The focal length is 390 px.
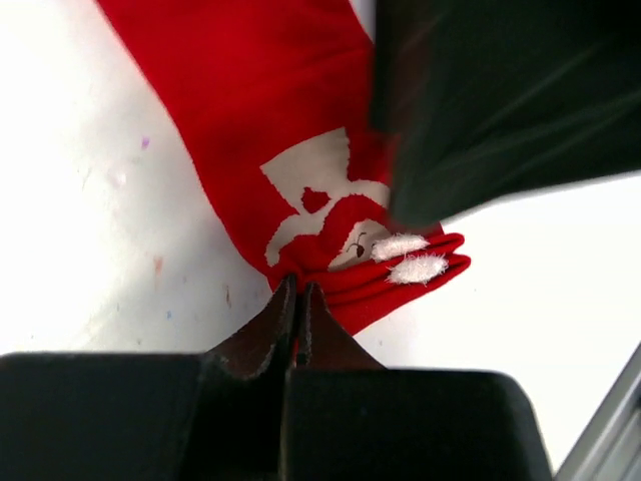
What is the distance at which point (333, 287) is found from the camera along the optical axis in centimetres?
15.0

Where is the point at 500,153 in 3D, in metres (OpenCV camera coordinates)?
(0.040, -0.020, 0.087)

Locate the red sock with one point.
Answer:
[270, 120]

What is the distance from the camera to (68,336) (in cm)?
12.6

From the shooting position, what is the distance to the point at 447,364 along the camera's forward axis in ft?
0.64

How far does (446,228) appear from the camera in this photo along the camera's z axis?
187 mm

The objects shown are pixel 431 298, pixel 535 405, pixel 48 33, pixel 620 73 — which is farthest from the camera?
pixel 535 405

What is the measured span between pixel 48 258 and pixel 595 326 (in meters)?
0.29

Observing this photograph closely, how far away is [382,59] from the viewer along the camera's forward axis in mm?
116

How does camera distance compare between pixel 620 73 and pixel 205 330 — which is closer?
pixel 620 73

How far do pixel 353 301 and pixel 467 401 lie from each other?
12.3 centimetres

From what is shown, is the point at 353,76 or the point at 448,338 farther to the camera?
the point at 448,338

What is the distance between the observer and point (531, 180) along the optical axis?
0.10 metres

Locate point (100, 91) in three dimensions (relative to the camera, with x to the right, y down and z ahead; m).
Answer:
(-0.070, -0.049, 0.125)

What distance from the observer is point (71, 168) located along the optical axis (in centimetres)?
12.3

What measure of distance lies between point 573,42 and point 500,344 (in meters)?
0.18

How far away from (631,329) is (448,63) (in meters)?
0.28

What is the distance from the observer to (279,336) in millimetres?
91
